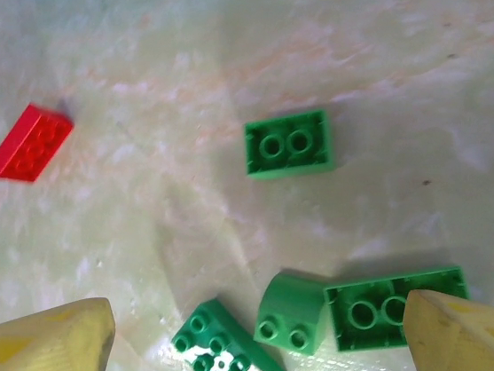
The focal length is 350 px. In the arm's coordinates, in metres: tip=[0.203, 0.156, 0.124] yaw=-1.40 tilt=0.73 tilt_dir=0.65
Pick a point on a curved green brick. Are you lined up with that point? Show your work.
Curved green brick: at (294, 317)
Going straight down, the gripper lands at: (335, 275)
Error right in the picture: about -0.016 m
Error up in the picture: about -0.018 m
Picture right, in the arm's axes = (cos(yaw), sin(yaw)) = (cos(-1.40), sin(-1.40)) = (0.170, -0.985)
Picture up, in the arm's axes = (-sin(yaw), cos(yaw)) = (0.985, 0.170)
Move = error right * picture right + error up * picture up = -0.016 * (0.170, -0.985) + (-0.018) * (0.985, 0.170) = (-0.020, 0.013) m
Goal = tip + move = (0.203, 0.156) + (-0.020, 0.013) = (0.183, 0.169) m
Distance to move = sqrt((-0.020)^2 + 0.013^2) = 0.024 m
Lined up (within 0.02 m)? 0.024 >= 0.02, so no
